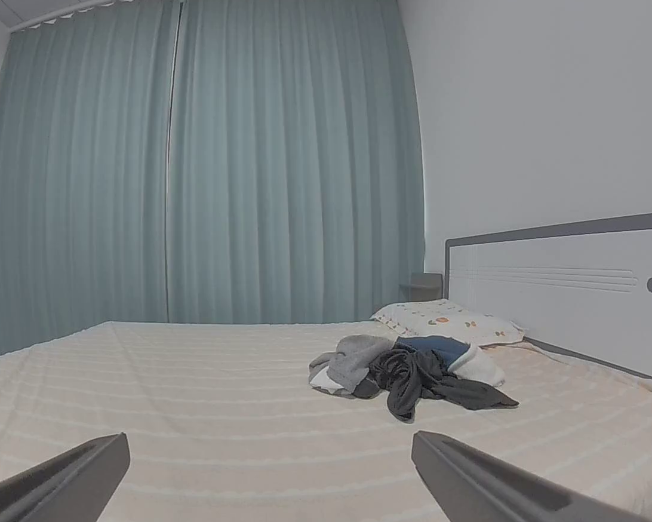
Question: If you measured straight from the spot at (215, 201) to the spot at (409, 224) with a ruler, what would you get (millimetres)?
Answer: 1282 mm

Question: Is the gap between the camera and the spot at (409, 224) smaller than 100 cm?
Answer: no

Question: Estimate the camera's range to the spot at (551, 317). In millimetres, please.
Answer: 1016 mm

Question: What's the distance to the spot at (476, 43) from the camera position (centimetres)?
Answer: 138.3 cm

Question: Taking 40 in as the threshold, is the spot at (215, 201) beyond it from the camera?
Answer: yes

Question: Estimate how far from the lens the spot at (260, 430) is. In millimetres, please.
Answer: 519 mm

